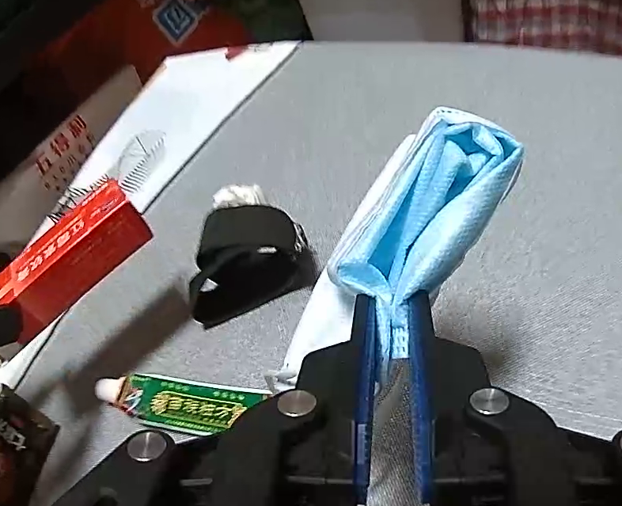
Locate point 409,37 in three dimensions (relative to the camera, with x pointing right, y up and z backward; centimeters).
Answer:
(12.0, 27.3, -56.5)

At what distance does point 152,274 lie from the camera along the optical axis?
0.309 m

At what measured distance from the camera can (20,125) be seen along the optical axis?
0.448 meters

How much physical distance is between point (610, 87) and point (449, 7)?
0.427 meters

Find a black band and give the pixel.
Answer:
[243,260]

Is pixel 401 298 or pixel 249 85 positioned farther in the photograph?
pixel 249 85

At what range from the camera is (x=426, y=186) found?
11.8cm

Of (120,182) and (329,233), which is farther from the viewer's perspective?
(120,182)

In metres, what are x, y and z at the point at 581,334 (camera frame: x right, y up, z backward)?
(0.119, -0.040, -0.192)

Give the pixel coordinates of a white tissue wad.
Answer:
(240, 196)

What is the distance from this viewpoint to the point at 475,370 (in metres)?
0.087

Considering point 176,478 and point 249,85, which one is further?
point 249,85

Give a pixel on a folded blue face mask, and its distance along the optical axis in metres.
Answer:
(437, 196), 0.118 metres

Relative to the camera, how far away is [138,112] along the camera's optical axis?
43.6 centimetres

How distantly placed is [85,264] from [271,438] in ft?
0.564

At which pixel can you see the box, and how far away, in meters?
(74, 250), 0.207 meters

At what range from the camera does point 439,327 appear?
0.729ft

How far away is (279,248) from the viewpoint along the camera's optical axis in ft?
0.790

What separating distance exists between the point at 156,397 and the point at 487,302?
174 millimetres

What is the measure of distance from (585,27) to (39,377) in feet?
2.724

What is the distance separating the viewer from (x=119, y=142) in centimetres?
41.9
